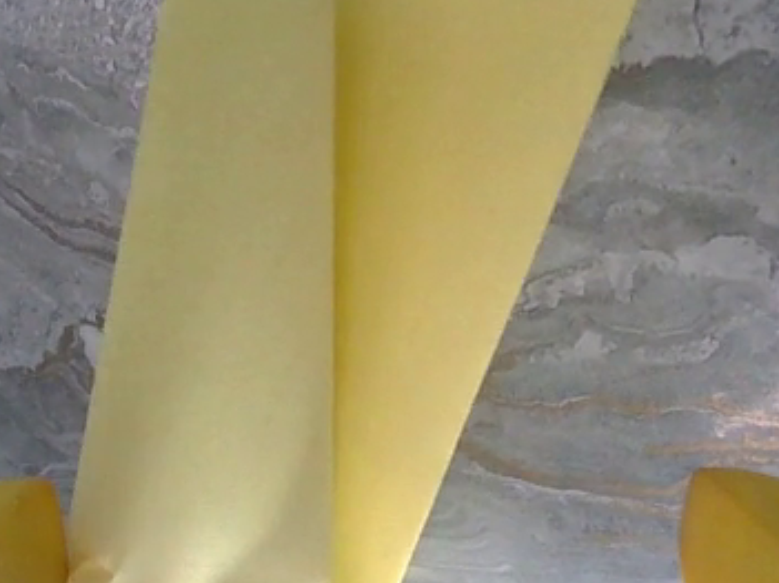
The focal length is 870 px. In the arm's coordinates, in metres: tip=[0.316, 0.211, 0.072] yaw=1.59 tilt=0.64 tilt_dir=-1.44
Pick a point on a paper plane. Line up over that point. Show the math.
Paper plane: pixel (407, 211)
Spot straight below the gripper: (587, 274)
Offset right in the image ≈ -0.023 m
Offset up in the image ≈ 0.010 m
Image right, in the arm's axes = (cos(yaw), sin(yaw)) = (cos(1.59), sin(1.59)) = (-0.019, 1.000)
Image up, in the arm's axes = (-sin(yaw), cos(yaw)) = (-1.000, -0.019)
Move = offset right × image right + offset up × image up = -0.023 × (-0.019, 1.000) + 0.010 × (-1.000, -0.019) = (-0.010, -0.023) m
Goal = tip + move = (0.316, 0.211) + (-0.010, -0.023) = (0.306, 0.188) m
Length of the move = √((-0.010)² + (-0.023)²) = 0.025 m
Already lined up (within 0.02 m)? 0.025 ≥ 0.02, so no
